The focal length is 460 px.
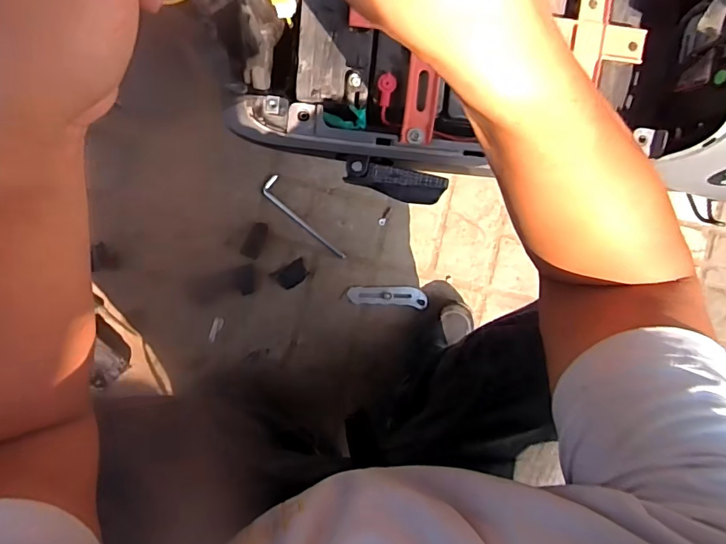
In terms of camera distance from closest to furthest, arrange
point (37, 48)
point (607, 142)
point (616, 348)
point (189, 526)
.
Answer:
point (37, 48) → point (607, 142) → point (616, 348) → point (189, 526)

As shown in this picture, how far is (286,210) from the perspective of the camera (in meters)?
0.74

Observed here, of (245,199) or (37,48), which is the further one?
(245,199)

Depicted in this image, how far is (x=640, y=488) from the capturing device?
0.21 m

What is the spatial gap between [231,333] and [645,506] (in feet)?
2.06

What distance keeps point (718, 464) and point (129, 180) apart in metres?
0.75

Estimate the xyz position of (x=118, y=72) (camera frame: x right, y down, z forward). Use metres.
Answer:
(-0.085, -0.070, 0.160)

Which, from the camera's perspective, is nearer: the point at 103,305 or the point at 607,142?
the point at 607,142

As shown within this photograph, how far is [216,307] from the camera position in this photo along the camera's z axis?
2.395ft

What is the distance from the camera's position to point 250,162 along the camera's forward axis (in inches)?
28.13

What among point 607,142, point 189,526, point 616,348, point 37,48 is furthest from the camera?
point 189,526

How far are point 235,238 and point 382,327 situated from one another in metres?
0.28

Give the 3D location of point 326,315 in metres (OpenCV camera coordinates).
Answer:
(-0.059, 0.072, 0.748)

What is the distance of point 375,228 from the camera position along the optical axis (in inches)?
30.12

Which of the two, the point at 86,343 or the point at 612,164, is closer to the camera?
the point at 612,164

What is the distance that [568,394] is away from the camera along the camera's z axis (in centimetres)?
26.2

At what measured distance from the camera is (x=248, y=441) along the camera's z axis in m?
0.71

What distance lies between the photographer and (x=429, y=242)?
77.4 cm

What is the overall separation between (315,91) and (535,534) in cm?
40.5

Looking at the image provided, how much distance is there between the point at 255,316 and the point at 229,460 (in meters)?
0.23

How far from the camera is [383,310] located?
765 millimetres

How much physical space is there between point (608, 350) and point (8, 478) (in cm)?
32.7

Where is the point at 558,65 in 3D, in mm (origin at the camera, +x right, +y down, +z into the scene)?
(78, -83, 182)
